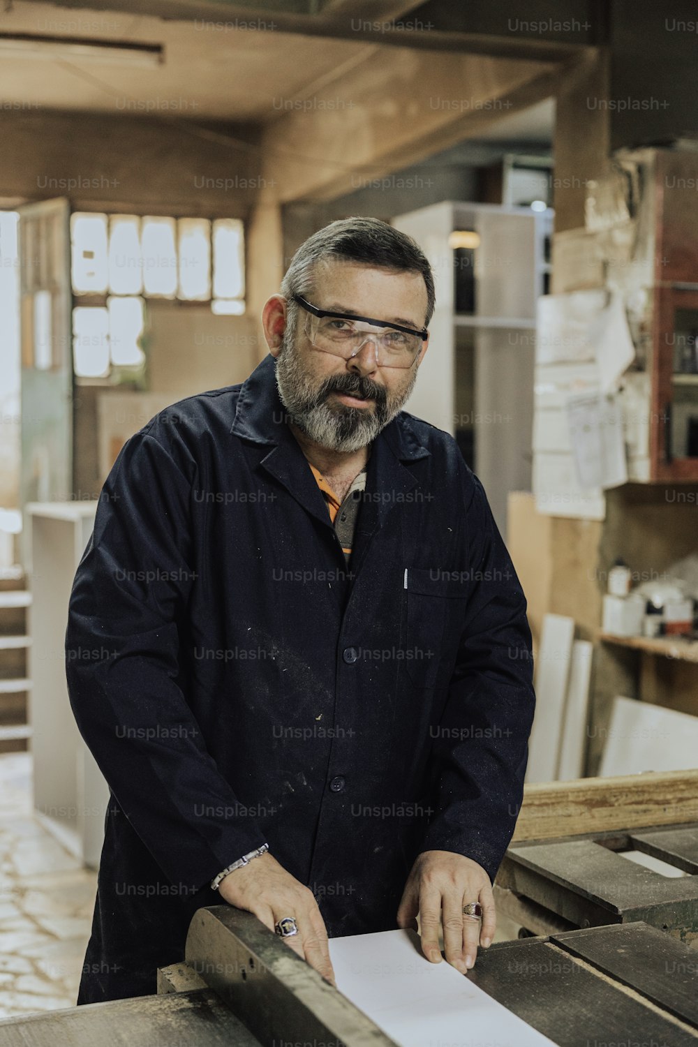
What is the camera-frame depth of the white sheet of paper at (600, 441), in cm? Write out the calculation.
Edge pixels: (592, 394), (602, 489)
Real size across the view ~ 35.8 cm
Size in the image = sqrt((602 - 592)**2 + (489 - 394)**2) = 96 px
Focal length ~ 1140 px
Depth = focal length * real size / size in the image = 1140 * 35.8 / 96 = 425.1 cm
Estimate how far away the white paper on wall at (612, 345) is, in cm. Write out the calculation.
Edge pixels: (614, 295), (614, 393)
Real size across the view ~ 36.4 cm
Size in the image = 393 - 295 = 98 px
Depth = focal length * real size / size in the image = 1140 * 36.4 / 98 = 423.4 cm
